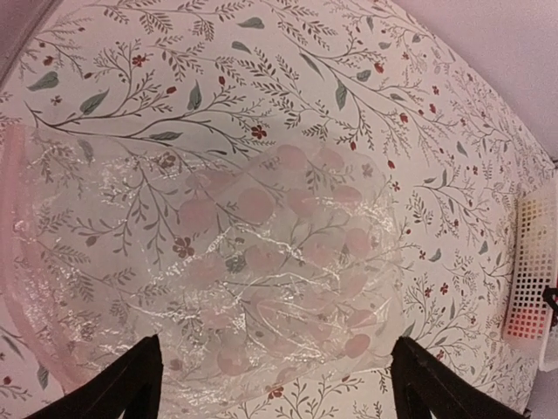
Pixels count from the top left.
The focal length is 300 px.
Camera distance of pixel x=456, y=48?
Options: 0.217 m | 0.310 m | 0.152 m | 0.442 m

0.442 m

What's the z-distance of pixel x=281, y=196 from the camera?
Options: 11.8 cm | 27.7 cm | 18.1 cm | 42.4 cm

27.7 cm

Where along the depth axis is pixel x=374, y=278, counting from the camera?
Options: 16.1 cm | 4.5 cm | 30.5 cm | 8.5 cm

30.5 cm

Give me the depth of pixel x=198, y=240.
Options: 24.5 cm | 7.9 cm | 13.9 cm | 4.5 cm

24.5 cm

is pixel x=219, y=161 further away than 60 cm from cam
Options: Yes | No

No

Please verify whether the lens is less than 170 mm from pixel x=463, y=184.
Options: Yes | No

No

